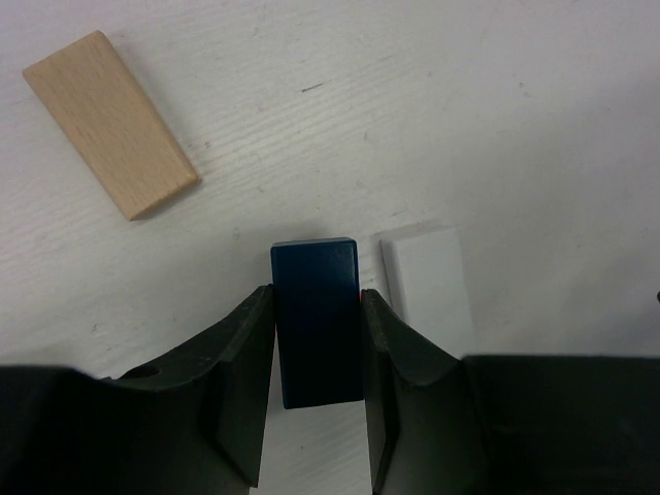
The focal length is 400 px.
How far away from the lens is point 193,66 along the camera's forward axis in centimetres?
15.9

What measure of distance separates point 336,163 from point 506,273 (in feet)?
0.327

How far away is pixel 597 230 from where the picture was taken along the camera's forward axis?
202 millimetres

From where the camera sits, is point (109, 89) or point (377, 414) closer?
point (377, 414)

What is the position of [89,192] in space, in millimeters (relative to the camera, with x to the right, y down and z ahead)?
(-95, -23, 154)

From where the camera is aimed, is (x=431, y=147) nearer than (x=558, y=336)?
Yes

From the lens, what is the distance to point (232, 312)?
0.372 feet

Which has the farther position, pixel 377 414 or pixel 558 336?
pixel 558 336

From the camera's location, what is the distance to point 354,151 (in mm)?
174

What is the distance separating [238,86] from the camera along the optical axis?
0.535ft

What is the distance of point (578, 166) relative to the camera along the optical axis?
7.63 inches

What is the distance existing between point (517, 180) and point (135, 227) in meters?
0.170

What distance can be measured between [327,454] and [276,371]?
5.0cm

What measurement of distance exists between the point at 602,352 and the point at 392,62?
0.617 feet

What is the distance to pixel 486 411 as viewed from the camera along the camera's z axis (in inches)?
1.54

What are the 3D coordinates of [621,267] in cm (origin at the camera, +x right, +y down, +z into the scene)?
(15.0, 0.9, 20.9)

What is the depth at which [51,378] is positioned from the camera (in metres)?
0.035

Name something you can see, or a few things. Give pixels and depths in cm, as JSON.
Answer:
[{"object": "blue block", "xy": [316, 270], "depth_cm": 14.0}, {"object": "tan block", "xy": [110, 124], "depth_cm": 13.8}, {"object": "white block", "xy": [428, 289], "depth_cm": 18.1}]
